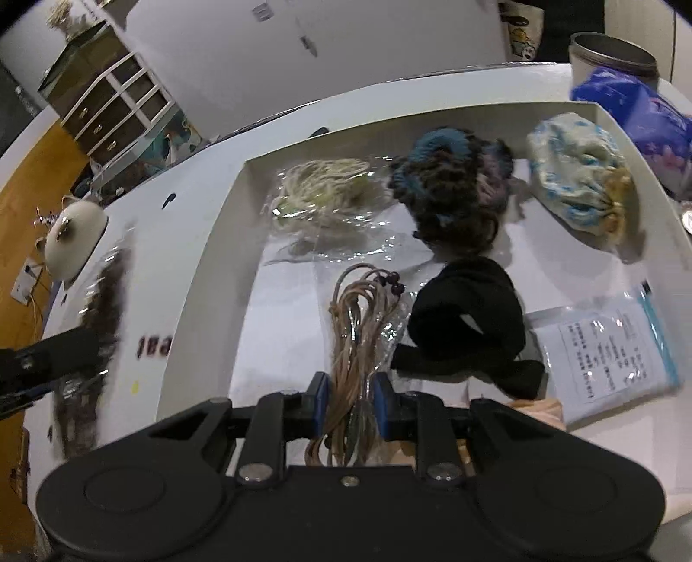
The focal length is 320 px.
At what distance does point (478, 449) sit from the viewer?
0.072 metres

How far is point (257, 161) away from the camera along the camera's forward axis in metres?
0.269

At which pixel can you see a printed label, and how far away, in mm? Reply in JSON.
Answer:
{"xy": [606, 355], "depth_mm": 132}

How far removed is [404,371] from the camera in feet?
0.558

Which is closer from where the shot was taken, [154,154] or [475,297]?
[475,297]

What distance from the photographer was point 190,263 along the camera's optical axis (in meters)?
0.318

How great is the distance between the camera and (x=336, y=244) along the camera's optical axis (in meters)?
0.240

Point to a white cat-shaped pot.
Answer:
(74, 236)

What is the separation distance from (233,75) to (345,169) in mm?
992

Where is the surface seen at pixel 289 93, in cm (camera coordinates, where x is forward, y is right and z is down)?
(92.2, -21.6, -71.0)

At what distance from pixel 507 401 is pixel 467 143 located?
152 mm

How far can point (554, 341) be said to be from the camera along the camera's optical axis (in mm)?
151

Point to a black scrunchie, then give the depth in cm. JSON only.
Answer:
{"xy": [467, 320], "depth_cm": 15.6}

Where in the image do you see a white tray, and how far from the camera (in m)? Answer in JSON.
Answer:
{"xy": [203, 277], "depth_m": 0.225}

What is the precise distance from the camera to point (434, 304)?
5.88 inches

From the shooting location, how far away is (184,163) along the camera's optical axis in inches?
18.69

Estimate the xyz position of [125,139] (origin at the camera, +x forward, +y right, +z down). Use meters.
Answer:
(0.798, -0.782, -0.553)

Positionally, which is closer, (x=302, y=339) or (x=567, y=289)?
(x=567, y=289)

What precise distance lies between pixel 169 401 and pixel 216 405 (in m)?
0.134

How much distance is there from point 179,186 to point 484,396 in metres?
0.496

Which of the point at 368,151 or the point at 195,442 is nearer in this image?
the point at 195,442
